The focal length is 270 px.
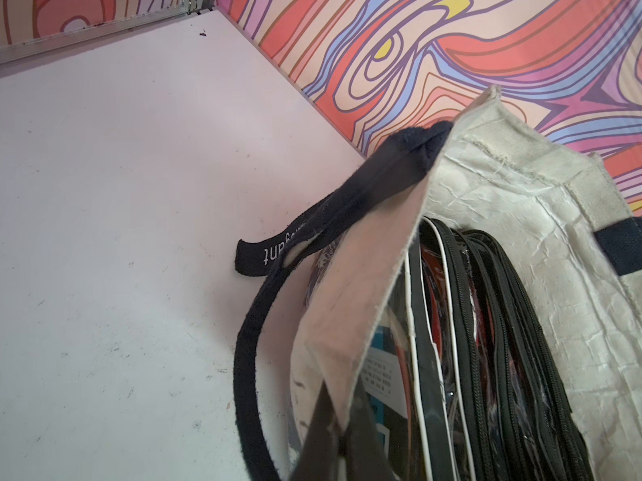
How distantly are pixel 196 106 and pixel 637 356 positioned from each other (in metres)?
0.497

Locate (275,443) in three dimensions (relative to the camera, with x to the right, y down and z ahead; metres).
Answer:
(-0.039, 0.168, 0.242)

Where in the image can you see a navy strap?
(248, 353)

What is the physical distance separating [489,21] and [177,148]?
425 millimetres

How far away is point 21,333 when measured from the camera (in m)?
0.187

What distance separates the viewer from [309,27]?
0.426m

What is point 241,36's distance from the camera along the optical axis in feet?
1.409

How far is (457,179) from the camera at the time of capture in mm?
231

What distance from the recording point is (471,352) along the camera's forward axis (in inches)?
7.97

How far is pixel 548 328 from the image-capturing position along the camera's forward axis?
0.255 meters

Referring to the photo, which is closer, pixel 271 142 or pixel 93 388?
pixel 93 388

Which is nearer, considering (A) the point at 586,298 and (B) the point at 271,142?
(A) the point at 586,298

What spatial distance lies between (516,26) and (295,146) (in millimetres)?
332

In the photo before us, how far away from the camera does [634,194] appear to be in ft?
1.349

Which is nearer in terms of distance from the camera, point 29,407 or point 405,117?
point 29,407

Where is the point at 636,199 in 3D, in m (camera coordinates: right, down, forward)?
(0.527, -0.064, 0.415)

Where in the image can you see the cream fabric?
(350, 333)

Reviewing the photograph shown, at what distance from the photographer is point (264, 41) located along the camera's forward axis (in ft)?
1.522

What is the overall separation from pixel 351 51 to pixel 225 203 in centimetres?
31.6
